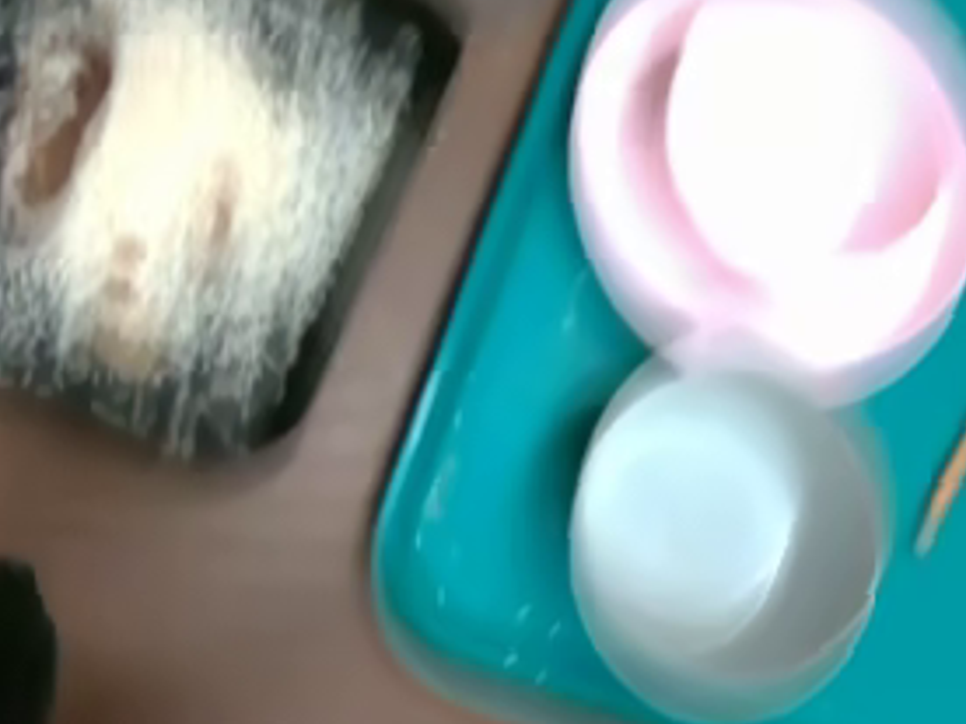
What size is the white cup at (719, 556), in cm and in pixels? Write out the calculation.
Real size: about 13.0 cm
Edge pixels: (667, 713), (779, 378)
Size in the image = sqrt((779 - 667)^2 + (713 - 378)^2) = 353 px
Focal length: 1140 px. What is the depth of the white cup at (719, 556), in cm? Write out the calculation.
Distance = focal length * real size / size in the image = 1140 * 13.0 / 353 = 42.0 cm
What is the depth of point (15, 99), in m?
0.391
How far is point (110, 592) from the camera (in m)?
0.371
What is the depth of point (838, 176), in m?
0.445
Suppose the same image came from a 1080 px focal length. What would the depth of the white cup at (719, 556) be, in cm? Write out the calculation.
Distance = focal length * real size / size in the image = 1080 * 13.0 / 353 = 39.8 cm
